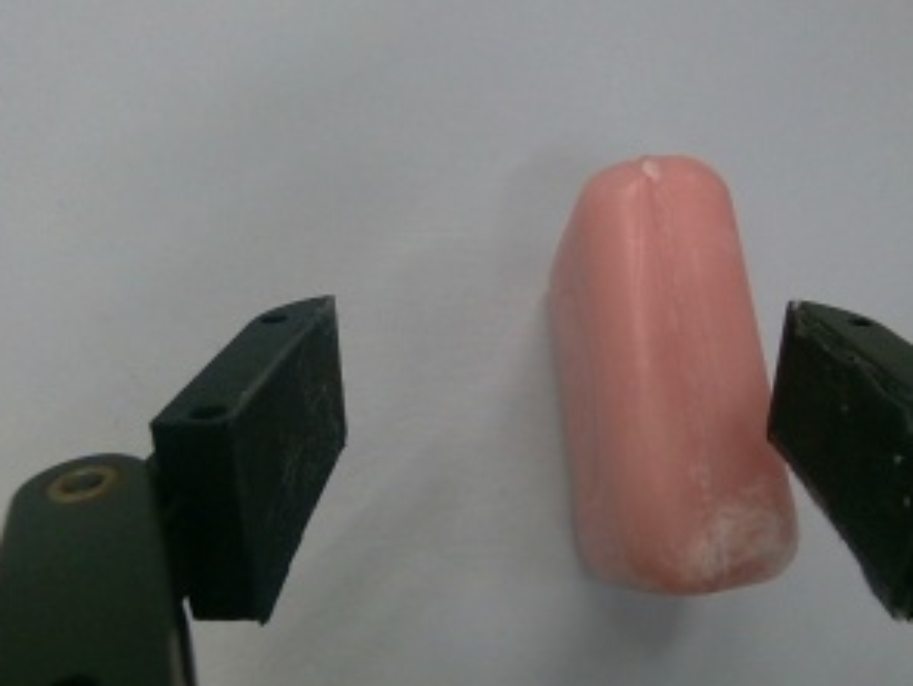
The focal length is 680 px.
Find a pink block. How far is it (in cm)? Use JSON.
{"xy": [687, 529], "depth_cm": 10.6}
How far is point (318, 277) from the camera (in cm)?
16.9
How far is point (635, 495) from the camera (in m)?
0.111
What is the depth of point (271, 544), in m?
0.082
